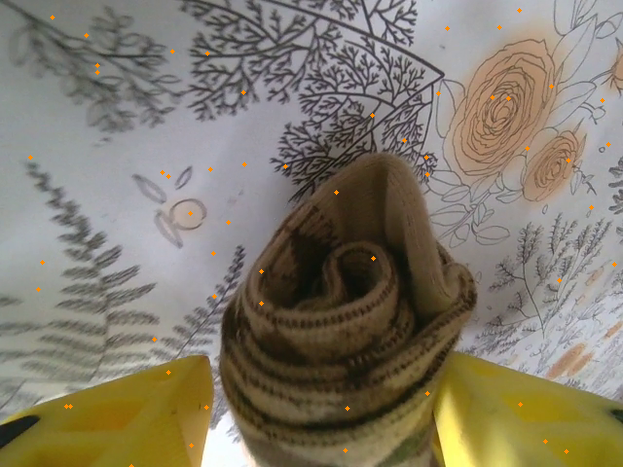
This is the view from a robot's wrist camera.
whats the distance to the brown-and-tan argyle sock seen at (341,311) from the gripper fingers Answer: 1.1 in
